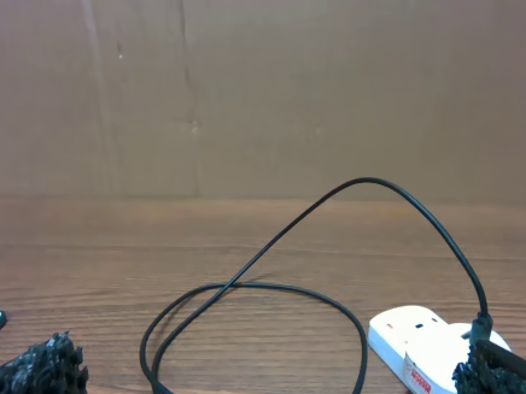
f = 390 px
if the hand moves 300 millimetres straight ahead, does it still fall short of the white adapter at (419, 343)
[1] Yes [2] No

2

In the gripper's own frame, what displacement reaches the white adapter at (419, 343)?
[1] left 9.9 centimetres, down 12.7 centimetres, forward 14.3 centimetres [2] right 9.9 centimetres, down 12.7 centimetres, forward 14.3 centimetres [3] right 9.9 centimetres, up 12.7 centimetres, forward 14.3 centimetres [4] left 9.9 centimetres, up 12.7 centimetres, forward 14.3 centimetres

2

